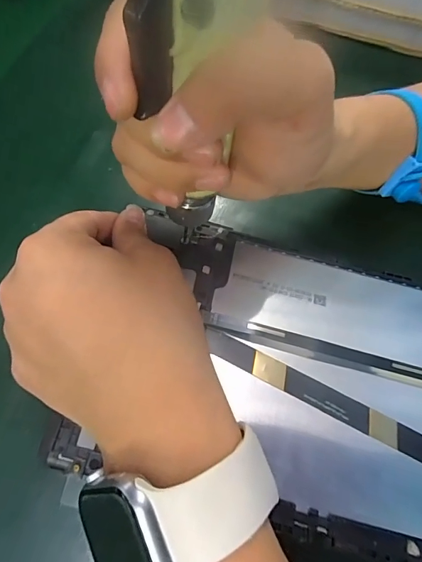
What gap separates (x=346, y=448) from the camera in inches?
8.76

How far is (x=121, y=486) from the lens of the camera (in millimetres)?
137

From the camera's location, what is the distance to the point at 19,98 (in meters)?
0.299

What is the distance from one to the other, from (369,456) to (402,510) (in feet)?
0.083

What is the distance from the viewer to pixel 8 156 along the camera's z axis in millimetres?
282

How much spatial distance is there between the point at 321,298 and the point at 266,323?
0.043 m

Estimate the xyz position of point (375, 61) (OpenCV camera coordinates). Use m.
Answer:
(0.175, -0.240, 0.422)

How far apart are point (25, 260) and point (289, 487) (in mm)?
163

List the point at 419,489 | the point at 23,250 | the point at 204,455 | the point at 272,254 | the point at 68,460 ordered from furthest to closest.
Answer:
the point at 272,254 > the point at 419,489 > the point at 68,460 > the point at 23,250 > the point at 204,455

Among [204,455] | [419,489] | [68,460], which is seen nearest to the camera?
[204,455]

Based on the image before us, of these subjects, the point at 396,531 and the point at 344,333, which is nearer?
the point at 396,531

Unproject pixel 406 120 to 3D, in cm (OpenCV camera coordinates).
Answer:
(10.8, -9.2, 22.4)

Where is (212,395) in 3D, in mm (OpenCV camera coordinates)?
(-1, 41, 156)

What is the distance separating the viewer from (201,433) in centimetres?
14.6

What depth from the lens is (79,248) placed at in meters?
0.168

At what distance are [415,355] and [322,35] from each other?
34.1 cm

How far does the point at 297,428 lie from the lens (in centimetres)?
22.1

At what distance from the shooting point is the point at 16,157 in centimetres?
28.3

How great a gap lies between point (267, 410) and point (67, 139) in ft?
0.780

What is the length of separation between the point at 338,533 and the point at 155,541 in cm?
11.3

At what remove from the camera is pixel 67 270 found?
162 mm

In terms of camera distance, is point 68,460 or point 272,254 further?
point 272,254
